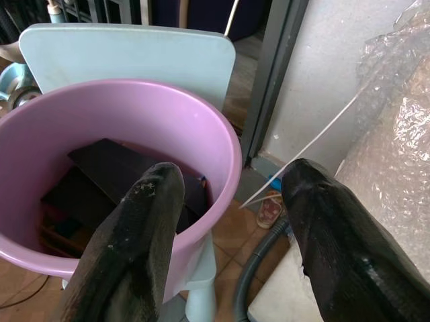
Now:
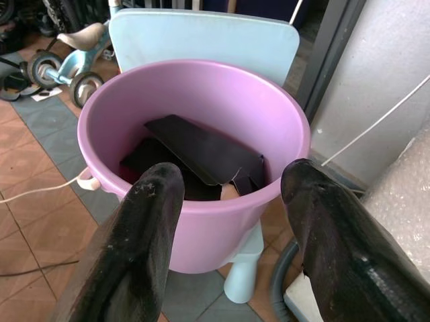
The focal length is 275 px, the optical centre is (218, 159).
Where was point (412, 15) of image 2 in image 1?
[350, 21]
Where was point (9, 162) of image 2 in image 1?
out of view
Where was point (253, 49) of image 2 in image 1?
[188, 63]
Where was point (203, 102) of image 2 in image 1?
[136, 123]
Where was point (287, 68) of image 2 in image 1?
[227, 81]
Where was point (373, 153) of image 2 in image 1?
[327, 156]
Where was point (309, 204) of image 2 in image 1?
on the gripper
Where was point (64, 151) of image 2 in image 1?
hidden
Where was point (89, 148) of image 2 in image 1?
out of view
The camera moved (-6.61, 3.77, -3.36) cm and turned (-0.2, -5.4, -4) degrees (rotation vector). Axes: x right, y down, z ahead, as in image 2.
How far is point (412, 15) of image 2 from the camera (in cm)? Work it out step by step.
In image 1: (350, 21)
Lens distortion: small
Without the rotation = (350, 21) rotated by (0.2, 5.4, 4) degrees = (394, 23)
Parallax in x = 394 − 412 = -18 px
Pixels from centre = 394 − 218 = 176 px
Depth = (focal length × move right − pixels from centre × move ahead) / parallax = (275 × (-6.61) − 176 × (-3.36)) / (-18) = (-1817.75 − (-591.36)) / (-18) = -1226.39 / (-18) = 68.1 cm
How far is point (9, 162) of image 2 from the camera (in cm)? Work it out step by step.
In image 1: out of view, so can't triangulate
Estimated depth ≈ 102.7 cm
